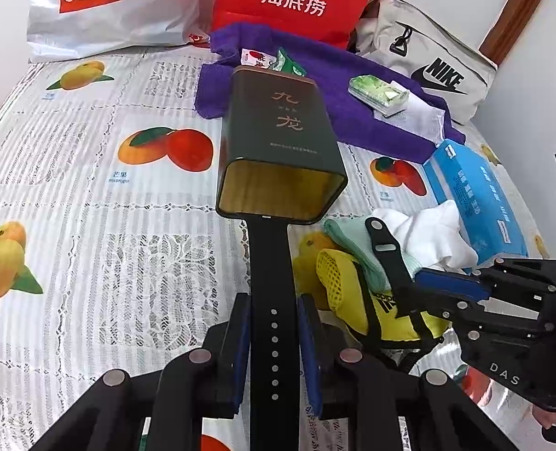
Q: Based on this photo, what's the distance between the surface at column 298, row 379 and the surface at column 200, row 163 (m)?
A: 0.181 m
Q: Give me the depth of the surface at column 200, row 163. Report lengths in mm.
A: 223 mm
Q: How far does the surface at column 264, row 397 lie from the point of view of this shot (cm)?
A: 9.8 cm
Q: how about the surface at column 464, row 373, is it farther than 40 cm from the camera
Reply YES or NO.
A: NO
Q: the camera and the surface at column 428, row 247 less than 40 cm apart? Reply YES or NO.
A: YES
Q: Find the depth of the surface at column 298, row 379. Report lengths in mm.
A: 100 mm
